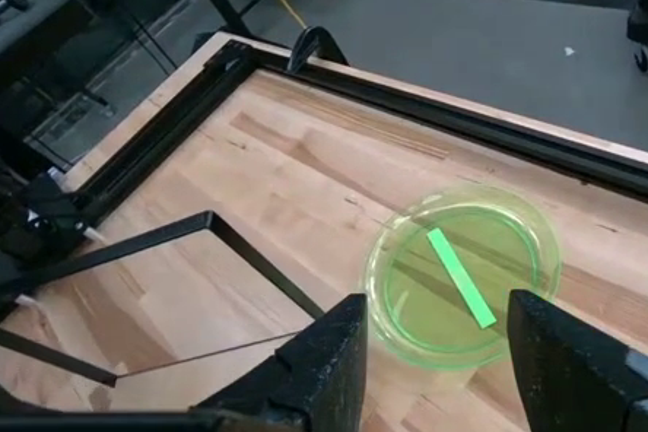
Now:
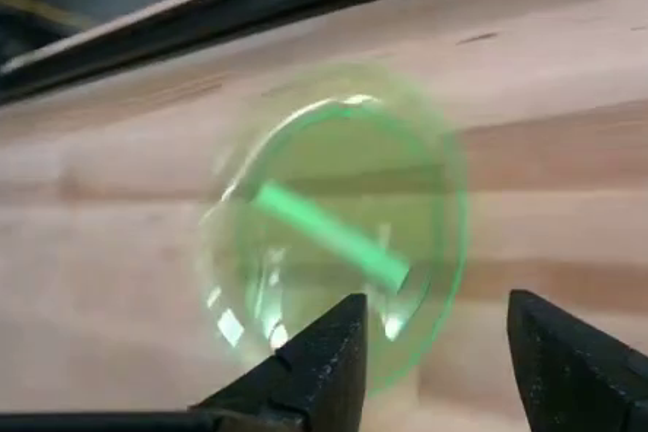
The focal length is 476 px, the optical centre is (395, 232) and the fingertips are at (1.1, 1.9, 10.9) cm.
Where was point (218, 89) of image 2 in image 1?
[438, 159]
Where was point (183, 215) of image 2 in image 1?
[375, 210]
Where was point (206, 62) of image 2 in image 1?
[439, 140]
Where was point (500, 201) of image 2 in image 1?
[569, 311]
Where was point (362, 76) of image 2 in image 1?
[532, 207]
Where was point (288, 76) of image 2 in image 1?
[488, 180]
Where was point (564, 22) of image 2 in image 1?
out of view
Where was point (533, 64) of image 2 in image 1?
[628, 258]
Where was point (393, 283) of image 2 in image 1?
[482, 321]
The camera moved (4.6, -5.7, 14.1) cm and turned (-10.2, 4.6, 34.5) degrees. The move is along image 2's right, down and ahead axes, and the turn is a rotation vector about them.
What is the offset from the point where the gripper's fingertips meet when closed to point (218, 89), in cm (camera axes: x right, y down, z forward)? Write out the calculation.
In image 1: (438, 159)
Lens distortion: small
With the camera's turn undone = (438, 159) rotated by (10.2, -4.6, -34.5) degrees = (326, 73)
Disparity in x = 326 - 218 = 108 px
Pixels from centre = 326 - 395 = -69 px
Depth = (focal length * move right - pixels from centre * move ahead) / disparity = (476 * 4.6 - (-69) * 14.1) / 108 = (2189.6 - (-972.9)) / 108 = 3162.5 / 108 = 29.3 cm
Right of the camera = (x - centre x) * depth / focal length = (218 - 395) * 29.3 / 476 = -10.9 cm
Down from the camera = (y - centre y) * depth / focal length = (89 - 232) * 29.3 / 476 = -8.8 cm
Offset = (right, down, depth) - fingertips = (-10.9, -8.8, 29.3) - (1.1, 1.9, 10.9) = (-12.0, -10.7, 18.4) cm
If I closed now, would that point be between the fingertips? no
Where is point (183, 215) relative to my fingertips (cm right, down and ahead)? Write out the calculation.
In image 1: (375, 210)
Lens distortion: small
With the camera's turn undone = (375, 210) rotated by (10.2, -4.6, -34.5) degrees = (303, 155)
Disparity in x = 303 - 183 = 120 px
Pixels from centre = 303 - 395 = -92 px
Depth = (focal length * move right - pixels from centre * move ahead) / disparity = (476 * 4.6 - (-92) * 14.1) / 120 = (2189.6 - (-1297.2)) / 120 = 3486.8 / 120 = 29.1 cm
Right of the camera ≈ -13.1 cm
Down from the camera ≈ -1.1 cm
Offset = (right, down, depth) - fingertips = (-13.1, -1.1, 29.1) - (1.1, 1.9, 10.9) = (-14.2, -3.0, 18.2) cm
If I closed now, would that point be between the fingertips? no
